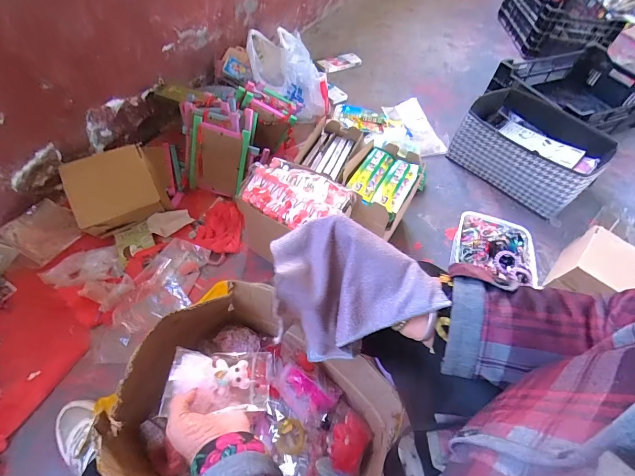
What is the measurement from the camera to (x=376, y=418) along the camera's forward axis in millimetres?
598

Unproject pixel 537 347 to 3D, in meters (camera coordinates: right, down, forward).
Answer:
(0.204, 0.101, 0.317)

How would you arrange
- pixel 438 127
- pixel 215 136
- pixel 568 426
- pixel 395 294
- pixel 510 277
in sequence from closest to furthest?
1. pixel 568 426
2. pixel 395 294
3. pixel 510 277
4. pixel 215 136
5. pixel 438 127

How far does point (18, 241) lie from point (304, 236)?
0.880 m

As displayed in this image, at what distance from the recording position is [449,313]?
13.17 inches

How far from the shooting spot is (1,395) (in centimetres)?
67.6

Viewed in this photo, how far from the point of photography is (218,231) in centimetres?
96.9

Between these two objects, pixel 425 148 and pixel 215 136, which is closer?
pixel 215 136

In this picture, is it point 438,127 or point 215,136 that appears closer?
point 215,136

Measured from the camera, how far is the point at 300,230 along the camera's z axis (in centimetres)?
36.5

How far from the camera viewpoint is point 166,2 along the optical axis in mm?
1086

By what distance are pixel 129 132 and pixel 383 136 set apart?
32.81 inches

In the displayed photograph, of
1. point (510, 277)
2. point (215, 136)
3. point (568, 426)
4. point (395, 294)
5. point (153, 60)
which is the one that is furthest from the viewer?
point (153, 60)

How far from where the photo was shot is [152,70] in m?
1.117

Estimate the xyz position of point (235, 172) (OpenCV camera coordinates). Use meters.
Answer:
(-0.240, -0.193, 1.002)

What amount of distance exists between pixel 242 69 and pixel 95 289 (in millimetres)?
966

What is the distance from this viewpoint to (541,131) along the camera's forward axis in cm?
125.7

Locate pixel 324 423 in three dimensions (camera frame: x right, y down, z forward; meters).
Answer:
(0.013, 0.335, 0.617)

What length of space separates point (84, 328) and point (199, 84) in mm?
978

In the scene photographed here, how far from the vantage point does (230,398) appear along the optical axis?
0.444 meters

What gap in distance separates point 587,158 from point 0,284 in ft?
5.775

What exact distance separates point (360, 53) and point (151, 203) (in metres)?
1.593
